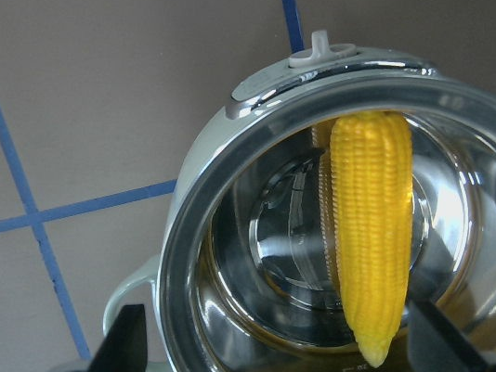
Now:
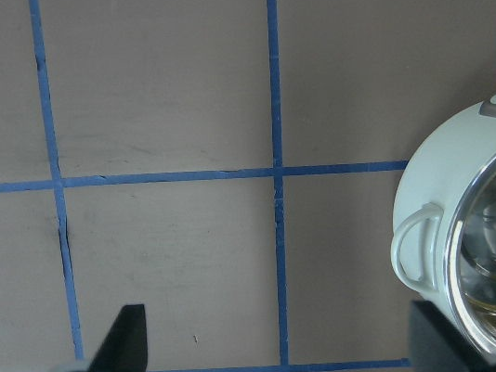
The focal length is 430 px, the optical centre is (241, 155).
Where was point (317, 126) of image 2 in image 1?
[65, 153]
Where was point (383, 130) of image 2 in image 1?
[153, 142]
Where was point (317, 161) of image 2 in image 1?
[79, 197]
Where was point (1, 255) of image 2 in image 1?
out of view
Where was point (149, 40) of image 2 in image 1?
out of view
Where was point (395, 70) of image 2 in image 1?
[145, 60]
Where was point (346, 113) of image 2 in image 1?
[99, 129]
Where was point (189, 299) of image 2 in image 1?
out of view
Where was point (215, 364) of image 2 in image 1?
out of view
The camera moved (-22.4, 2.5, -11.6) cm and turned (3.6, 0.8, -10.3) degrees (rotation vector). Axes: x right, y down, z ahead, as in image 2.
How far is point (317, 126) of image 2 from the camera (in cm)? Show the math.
Same point in image 1: (65, 153)
Lens distortion: small
Corrected for the turn = (65, 153) rotated by (-3.6, -0.8, 10.3) degrees = (59, 148)
Parallax in x = 59 - 317 = -258 px
Pixels from centre = 59 - 241 = -182 px
Depth = (focal length × move right - pixels from centre × move ahead) / parallax = (430 × (-22.4) - (-182) × (-11.6)) / (-258) = (-9632 - 2111.2) / (-258) = -11743.2 / (-258) = 45.5 cm
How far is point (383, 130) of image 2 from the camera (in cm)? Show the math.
Same point in image 1: (153, 142)
Lens distortion: small
Corrected for the turn = (153, 142) rotated by (-3.6, -0.8, 10.3) degrees = (148, 153)
Parallax in x = 148 - 383 = -235 px
Pixels from centre = 148 - 241 = -93 px
Depth = (focal length × move right - pixels from centre × move ahead) / parallax = (430 × (-22.4) - (-93) × (-11.6)) / (-235) = (-9632 - 1078.8) / (-235) = -10710.8 / (-235) = 45.6 cm
